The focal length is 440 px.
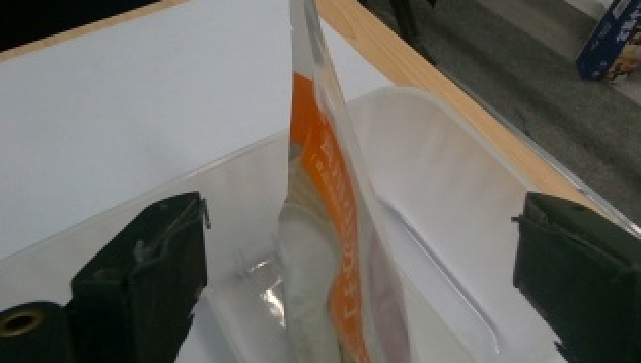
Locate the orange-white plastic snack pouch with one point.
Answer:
(341,256)

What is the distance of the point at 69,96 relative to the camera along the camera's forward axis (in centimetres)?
33.8

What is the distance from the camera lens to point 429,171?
0.248 metres

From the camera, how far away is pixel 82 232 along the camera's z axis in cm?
17.5

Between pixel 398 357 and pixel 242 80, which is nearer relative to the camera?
pixel 398 357

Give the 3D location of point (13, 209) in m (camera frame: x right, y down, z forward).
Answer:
(-0.197, 0.018, 0.281)

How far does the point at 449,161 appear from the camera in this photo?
0.231 meters

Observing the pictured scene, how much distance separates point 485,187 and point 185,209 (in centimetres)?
16.8

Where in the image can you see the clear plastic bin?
[443, 177]

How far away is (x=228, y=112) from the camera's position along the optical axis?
13.33 inches

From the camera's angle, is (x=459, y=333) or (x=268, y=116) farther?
(x=268, y=116)

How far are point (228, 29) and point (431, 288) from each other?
0.922 feet

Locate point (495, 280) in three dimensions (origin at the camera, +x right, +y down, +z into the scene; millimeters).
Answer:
(95, 54, 235)

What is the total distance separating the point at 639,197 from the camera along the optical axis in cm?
108.1

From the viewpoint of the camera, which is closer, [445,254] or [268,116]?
[445,254]

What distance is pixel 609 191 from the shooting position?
1.088 metres

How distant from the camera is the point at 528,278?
3.53 inches

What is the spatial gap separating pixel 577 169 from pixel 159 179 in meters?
1.128

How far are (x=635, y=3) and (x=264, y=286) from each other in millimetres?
1300
